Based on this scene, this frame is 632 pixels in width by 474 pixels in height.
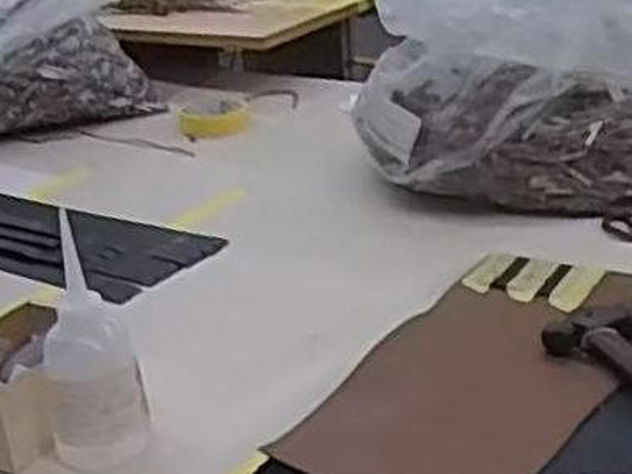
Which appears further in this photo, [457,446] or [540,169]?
[540,169]

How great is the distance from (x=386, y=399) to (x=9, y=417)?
0.248 m

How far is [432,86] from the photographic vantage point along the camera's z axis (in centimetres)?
105.3

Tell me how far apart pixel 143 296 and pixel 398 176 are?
280 millimetres

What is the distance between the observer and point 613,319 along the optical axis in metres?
0.741

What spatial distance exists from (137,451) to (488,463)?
223 millimetres

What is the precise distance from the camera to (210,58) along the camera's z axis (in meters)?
1.539

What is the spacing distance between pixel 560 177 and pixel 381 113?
175mm

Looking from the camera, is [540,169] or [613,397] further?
[540,169]

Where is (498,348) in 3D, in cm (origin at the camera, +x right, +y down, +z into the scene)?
(12.8, 7.9, 75.4)

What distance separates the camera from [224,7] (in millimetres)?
1530

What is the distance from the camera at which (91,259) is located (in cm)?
95.3

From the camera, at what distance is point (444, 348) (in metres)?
0.761

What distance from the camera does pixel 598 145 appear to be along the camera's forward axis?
97.5 cm

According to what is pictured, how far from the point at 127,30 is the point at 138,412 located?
900mm

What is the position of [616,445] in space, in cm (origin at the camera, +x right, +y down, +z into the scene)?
(17.8, 12.5, 63.6)

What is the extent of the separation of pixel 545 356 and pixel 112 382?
297 mm

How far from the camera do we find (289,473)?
62.8cm

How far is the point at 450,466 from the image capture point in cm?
63.9

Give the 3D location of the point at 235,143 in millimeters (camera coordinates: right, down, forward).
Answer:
(-97, -111, 1263)
